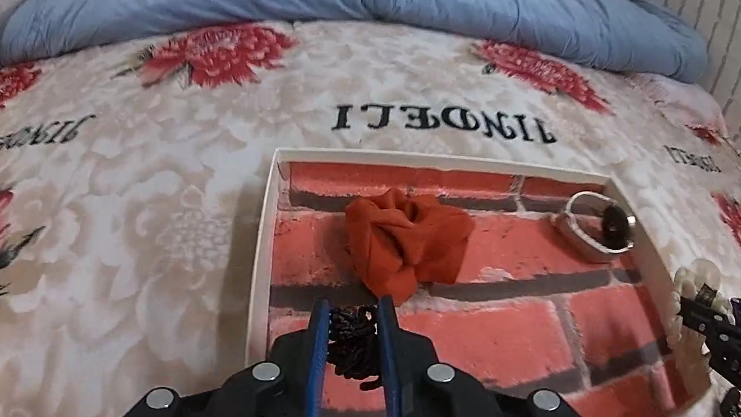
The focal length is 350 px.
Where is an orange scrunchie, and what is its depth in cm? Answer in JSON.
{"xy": [403, 242], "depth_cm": 17.7}
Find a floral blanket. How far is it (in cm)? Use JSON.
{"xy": [85, 205], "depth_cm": 23.8}
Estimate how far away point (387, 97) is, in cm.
38.5
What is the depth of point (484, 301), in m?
0.214
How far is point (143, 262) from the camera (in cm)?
20.8
